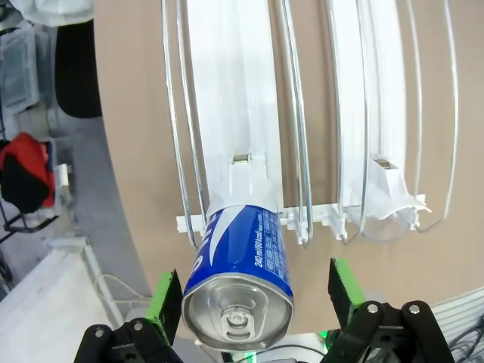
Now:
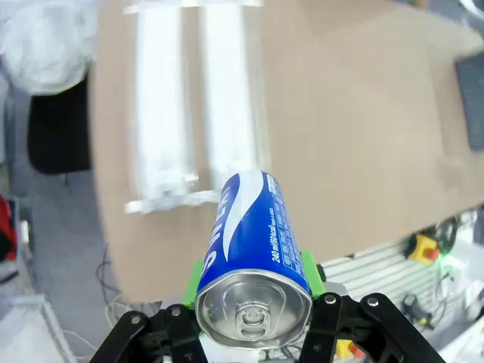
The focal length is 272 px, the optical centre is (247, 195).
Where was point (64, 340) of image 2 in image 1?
[104, 284]
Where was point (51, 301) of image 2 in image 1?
[92, 244]
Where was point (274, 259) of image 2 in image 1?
on the gripper
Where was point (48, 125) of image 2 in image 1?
[79, 59]
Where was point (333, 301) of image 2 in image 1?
on the gripper
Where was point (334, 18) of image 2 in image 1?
out of view
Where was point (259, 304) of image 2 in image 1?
moved
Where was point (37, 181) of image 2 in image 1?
[77, 118]
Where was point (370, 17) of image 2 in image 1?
out of view
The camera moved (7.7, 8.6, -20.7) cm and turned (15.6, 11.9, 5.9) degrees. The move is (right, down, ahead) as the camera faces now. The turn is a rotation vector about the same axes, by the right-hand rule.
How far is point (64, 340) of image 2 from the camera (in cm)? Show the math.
Match in image 1: (104, 284)
Lens distortion: too large to triangulate
Estimated depth ≈ 121.3 cm
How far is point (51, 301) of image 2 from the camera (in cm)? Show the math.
Match in image 1: (92, 244)
Lens distortion: too large to triangulate
Estimated depth ≈ 120.8 cm
